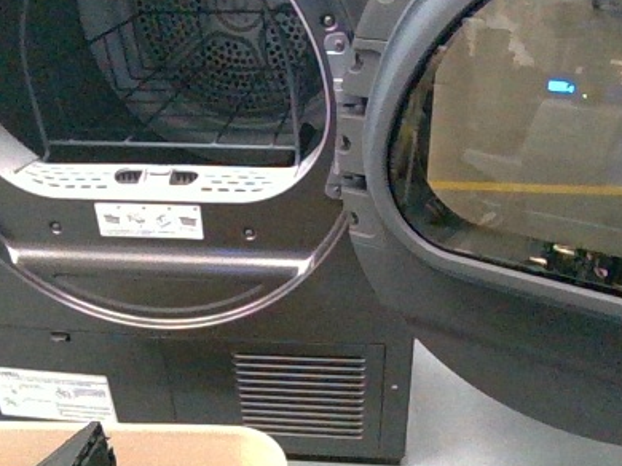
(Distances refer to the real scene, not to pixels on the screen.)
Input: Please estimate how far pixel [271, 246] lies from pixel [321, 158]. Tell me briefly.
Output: Around 11.3 centimeters, point to point.
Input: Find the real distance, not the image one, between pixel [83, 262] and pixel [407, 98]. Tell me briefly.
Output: Approximately 41.9 centimeters.
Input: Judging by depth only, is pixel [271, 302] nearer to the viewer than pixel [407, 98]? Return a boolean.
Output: False
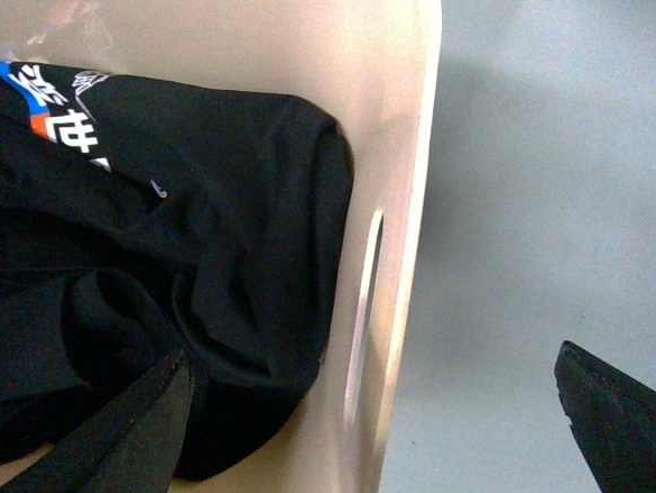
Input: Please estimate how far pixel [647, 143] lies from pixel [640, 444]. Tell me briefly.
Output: Around 36.9 centimeters, point to point.
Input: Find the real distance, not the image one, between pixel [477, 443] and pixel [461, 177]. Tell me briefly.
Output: Approximately 21.1 centimeters.
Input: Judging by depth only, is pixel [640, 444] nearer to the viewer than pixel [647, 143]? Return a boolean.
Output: True
